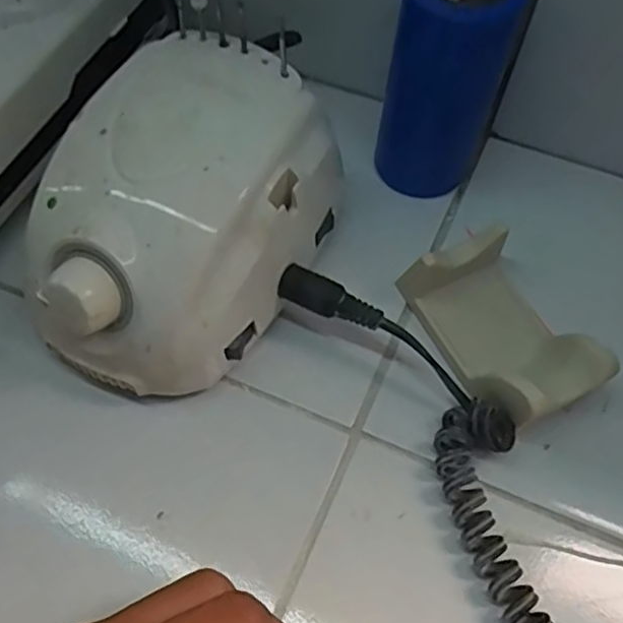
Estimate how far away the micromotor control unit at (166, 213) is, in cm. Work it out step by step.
Endpoints: (278, 57), (76, 367)
Physical span ≈ 16.0 cm
Span in the image = sqrt((278 - 76)^2 + (367 - 57)^2) = 370 px
Focal length ≈ 650 px
Distance from the camera = focal length * physical span / span in the image = 650 * 16.0 / 370 = 28.1 cm
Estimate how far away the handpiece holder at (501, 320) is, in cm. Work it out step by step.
Endpoints: (433, 252), (566, 406)
Physical span ≈ 8.9 cm
Span in the image = sqrt((566 - 433)^2 + (406 - 252)^2) = 203 px
Distance from the camera = focal length * physical span / span in the image = 650 * 8.9 / 203 = 28.5 cm
